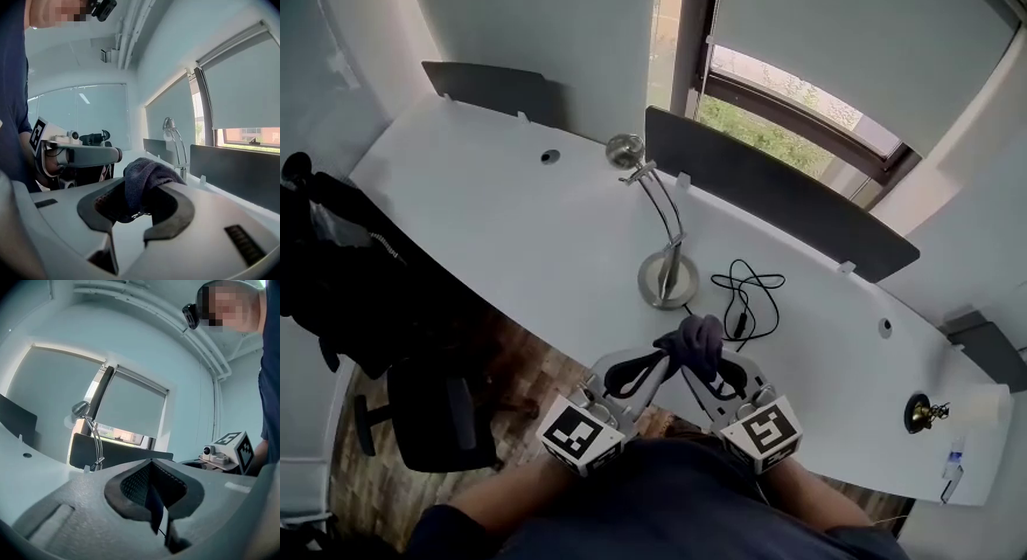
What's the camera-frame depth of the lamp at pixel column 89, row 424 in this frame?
10.8 inches

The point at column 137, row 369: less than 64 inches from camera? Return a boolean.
True

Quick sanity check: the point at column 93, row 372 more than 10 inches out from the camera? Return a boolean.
True

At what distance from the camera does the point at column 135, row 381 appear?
36.6 inches

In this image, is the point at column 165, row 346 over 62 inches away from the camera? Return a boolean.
False

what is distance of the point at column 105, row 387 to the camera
34.0 inches

